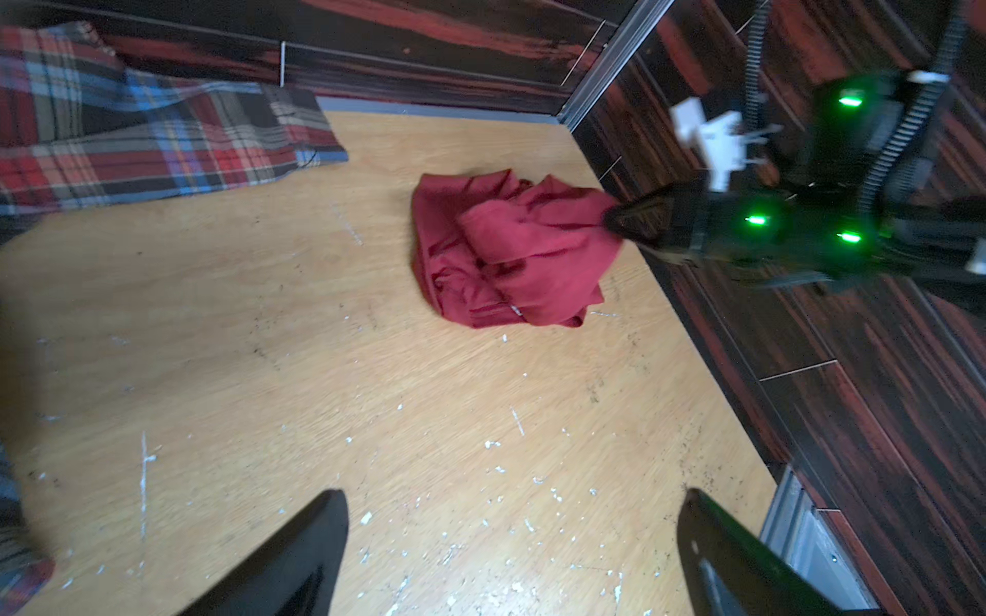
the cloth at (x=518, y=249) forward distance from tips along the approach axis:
27.5 centimeters
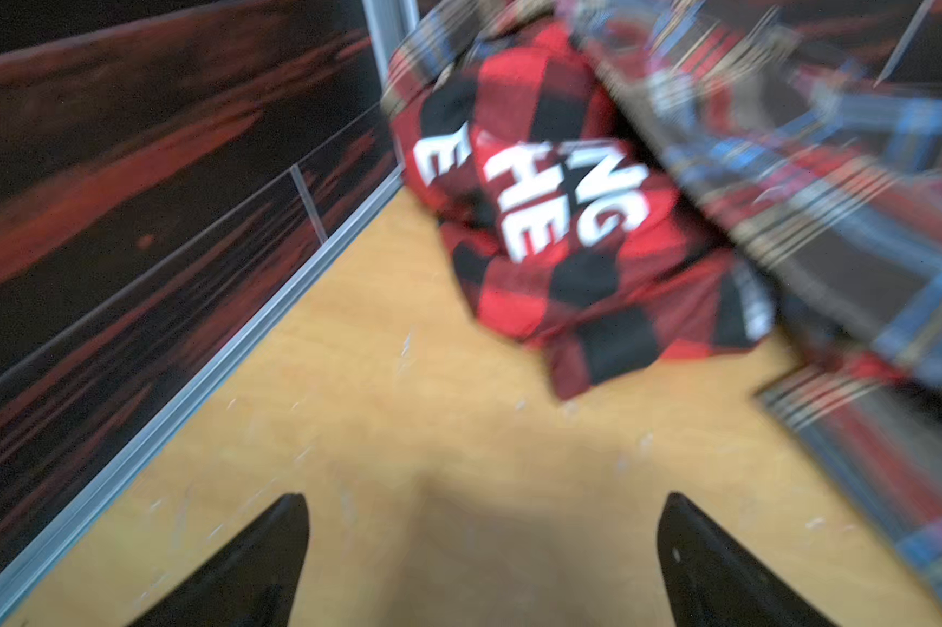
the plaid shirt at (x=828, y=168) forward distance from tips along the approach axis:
14.5 centimeters
